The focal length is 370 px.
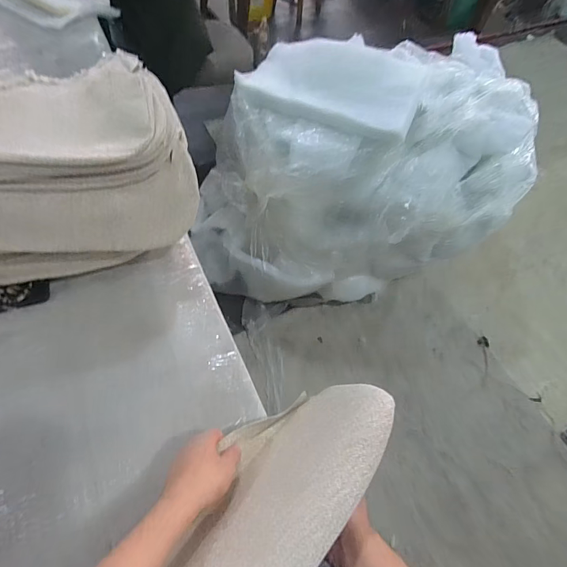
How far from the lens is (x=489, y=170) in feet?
3.895

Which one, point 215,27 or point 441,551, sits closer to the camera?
point 441,551

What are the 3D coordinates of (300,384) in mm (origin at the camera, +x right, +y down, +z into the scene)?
(66, 391, 1413)

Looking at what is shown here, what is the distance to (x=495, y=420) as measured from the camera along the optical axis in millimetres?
1362

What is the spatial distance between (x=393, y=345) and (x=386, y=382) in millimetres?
158

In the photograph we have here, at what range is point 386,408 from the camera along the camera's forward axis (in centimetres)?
46.3

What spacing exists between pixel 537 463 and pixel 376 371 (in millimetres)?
621

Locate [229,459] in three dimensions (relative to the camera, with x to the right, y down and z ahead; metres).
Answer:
(-0.072, 0.235, 0.489)

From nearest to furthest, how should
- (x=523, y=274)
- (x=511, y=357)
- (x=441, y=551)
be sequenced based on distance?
(x=441, y=551) → (x=511, y=357) → (x=523, y=274)

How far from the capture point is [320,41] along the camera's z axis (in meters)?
1.246

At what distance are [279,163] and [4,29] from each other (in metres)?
0.919

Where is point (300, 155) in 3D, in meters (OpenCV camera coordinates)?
(0.057, -0.429, 1.223)

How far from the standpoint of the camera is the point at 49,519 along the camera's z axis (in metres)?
0.524

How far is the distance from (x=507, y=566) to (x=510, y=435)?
40.5 cm

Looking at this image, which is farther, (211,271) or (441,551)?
(211,271)

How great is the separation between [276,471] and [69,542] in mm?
318

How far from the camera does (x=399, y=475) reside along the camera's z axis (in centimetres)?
125.7

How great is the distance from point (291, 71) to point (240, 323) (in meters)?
0.964

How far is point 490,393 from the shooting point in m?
1.408

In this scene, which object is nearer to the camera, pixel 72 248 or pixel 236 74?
pixel 72 248

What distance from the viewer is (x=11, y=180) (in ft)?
1.774

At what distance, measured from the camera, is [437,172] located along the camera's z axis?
117.8 cm

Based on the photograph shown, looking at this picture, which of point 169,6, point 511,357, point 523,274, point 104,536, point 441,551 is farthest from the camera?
point 523,274
